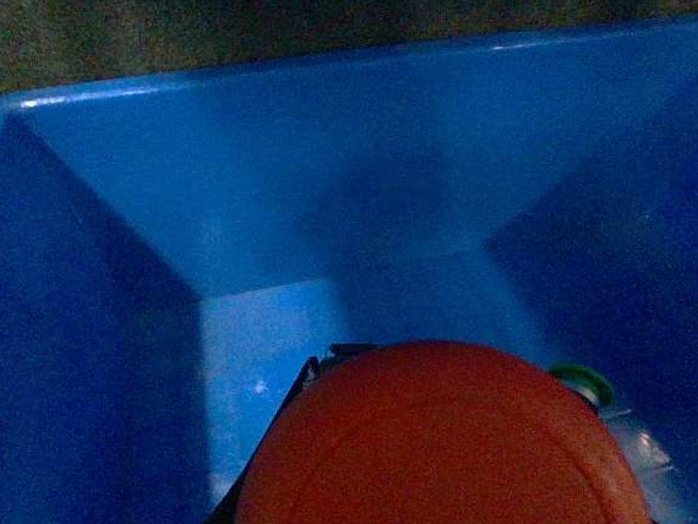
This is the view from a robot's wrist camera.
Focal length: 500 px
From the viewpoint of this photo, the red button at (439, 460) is 7 cm away.
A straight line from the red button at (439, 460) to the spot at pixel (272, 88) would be 24 cm long.
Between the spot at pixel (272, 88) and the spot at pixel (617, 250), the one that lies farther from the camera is the spot at pixel (617, 250).
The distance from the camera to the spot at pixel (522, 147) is 34 cm.
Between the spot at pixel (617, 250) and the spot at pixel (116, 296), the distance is 38 cm.
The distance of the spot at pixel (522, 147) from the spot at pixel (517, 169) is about 2 cm.
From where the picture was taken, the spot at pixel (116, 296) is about 32 cm away.
